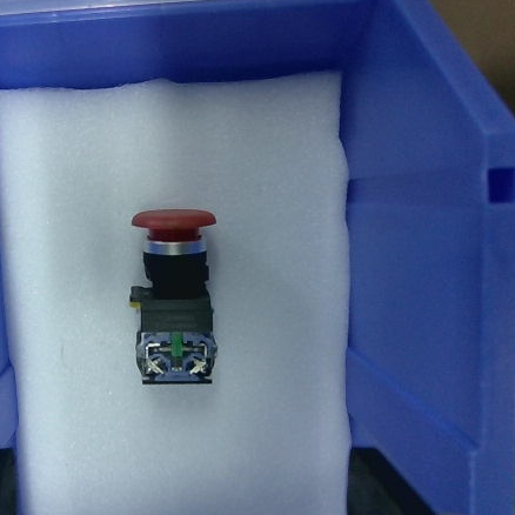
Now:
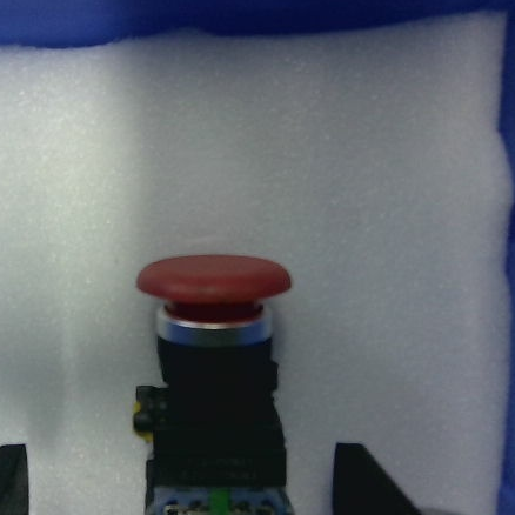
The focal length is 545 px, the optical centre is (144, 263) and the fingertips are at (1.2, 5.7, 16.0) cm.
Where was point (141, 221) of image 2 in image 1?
[134, 190]
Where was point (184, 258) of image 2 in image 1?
[159, 210]
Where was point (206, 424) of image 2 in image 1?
[169, 298]
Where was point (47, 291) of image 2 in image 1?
[79, 231]
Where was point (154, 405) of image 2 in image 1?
[141, 293]
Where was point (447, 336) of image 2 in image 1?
[312, 257]
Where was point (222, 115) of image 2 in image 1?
[181, 129]
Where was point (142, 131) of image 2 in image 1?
[135, 137]
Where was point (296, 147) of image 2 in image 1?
[224, 147]
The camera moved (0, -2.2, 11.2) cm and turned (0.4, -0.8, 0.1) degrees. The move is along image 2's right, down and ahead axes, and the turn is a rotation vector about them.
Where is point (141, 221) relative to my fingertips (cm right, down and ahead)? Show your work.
In image 1: (134, 190)
Lens distortion: small
With the camera's turn undone = (134, 190) rotated by (-0.4, 0.8, -0.1) degrees = (141, 194)
Parallax in y = 194 − 221 = -27 px
Pixels from centre = 194 − 263 = -69 px
Depth = (focal length × move down − pixels from centre × move ahead) ÷ parallax = (545 × (-2.2) − (-69) × 11.2) ÷ (-27) = (-1199 − (-772.8)) ÷ (-27) = -426.2 ÷ (-27) = 15.8 cm
Right of the camera = (x − centre x) × depth ÷ focal length = (141 − 144) × 15.8 ÷ 545 = -0.1 cm
Down from the camera = (y − centre y) × depth ÷ focal length = (221 − 263) × 15.8 ÷ 545 = -1.2 cm
From the fingertips = (right, down, depth) − fingertips = (-0.1, -1.2, 15.8) − (1.2, 5.7, 16.0) = (-1.3, -6.9, -0.2) cm
Between the fingers? no
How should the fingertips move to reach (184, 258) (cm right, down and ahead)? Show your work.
In image 1: (159, 210)
Lens distortion: small
With the camera's turn undone = (159, 210) rotated by (-0.4, 0.8, -0.1) degrees = (167, 214)
Parallax in y = 214 − 258 = -44 px
Pixels from centre = 214 − 263 = -49 px
Depth = (focal length × move down − pixels from centre × move ahead) ÷ parallax = (545 × (-2.2) − (-49) × 11.2) ÷ (-44) = (-1199 − (-548.8)) ÷ (-44) = -650.2 ÷ (-44) = 14.8 cm
Right of the camera = (x − centre x) × depth ÷ focal length = (184 − 144) × 14.8 ÷ 545 = 1.1 cm
Down from the camera = (y − centre y) × depth ÷ focal length = (258 − 263) × 14.8 ÷ 545 = -0.1 cm
From the fingertips = (right, down, depth) − fingertips = (1.1, -0.1, 14.8) − (1.2, 5.7, 16.0) = (-0.1, -5.8, -1.2) cm
Between the fingers? no
